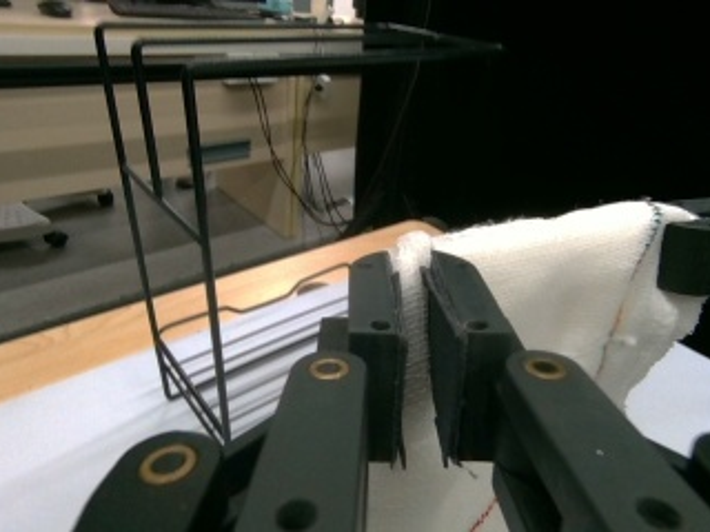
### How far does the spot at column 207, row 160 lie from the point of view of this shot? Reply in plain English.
The distance between the lens and the spot at column 207, row 160 is 153.6 centimeters.

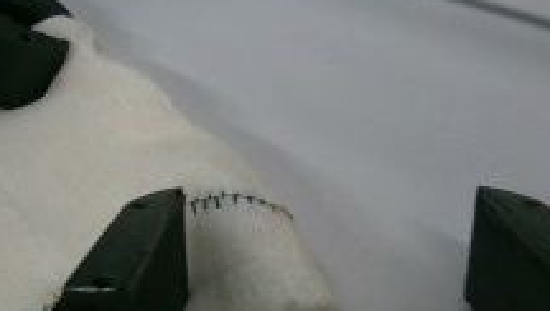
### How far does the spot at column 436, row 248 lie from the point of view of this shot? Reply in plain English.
The distance between the lens and the spot at column 436, row 248 is 11.8 centimeters.

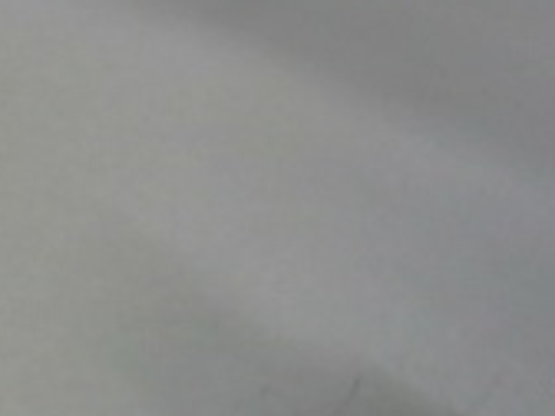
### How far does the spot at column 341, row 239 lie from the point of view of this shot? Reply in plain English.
The distance between the lens and the spot at column 341, row 239 is 16.4 centimeters.

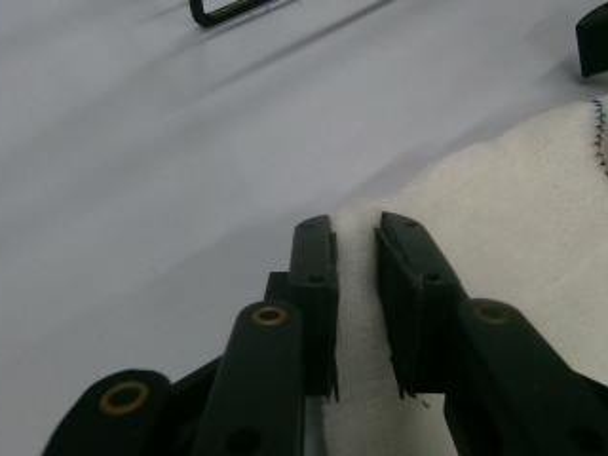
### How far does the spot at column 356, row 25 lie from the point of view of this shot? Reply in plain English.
The distance between the lens and the spot at column 356, row 25 is 16.3 centimeters.

